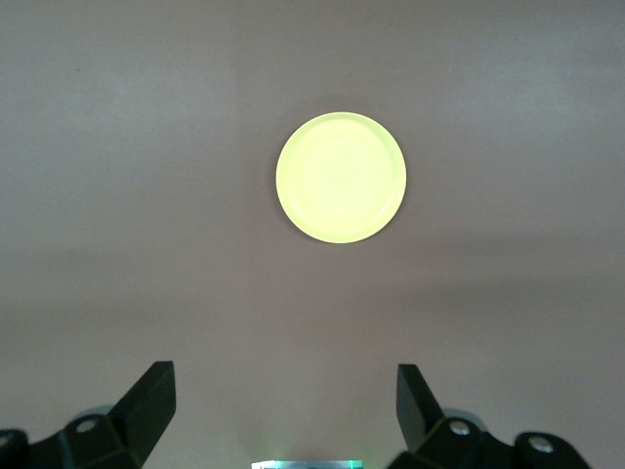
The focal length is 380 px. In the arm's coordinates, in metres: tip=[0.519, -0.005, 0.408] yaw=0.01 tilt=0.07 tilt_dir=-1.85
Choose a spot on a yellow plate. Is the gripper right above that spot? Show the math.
Yellow plate: at (342, 166)
Where the gripper would land: (310, 226)
Offset right in the picture ≈ 0.047 m
Offset up in the picture ≈ 0.087 m
Picture right, in the arm's axes = (cos(yaw), sin(yaw)) = (cos(0.01), sin(0.01)) = (1.000, 0.010)
Picture up, in the arm's axes = (-sin(yaw), cos(yaw)) = (-0.010, 1.000)
Move = offset right × picture right + offset up × picture up = 0.047 × (1.000, 0.010) + 0.087 × (-0.010, 1.000) = (0.046, 0.087) m
Target = tip + move = (0.519, -0.005) + (0.046, 0.087) = (0.565, 0.082) m
Distance to move = √(0.046² + 0.087²) = 0.098 m
Lined up (within 0.02 m)? 0.098 ≥ 0.02, so no
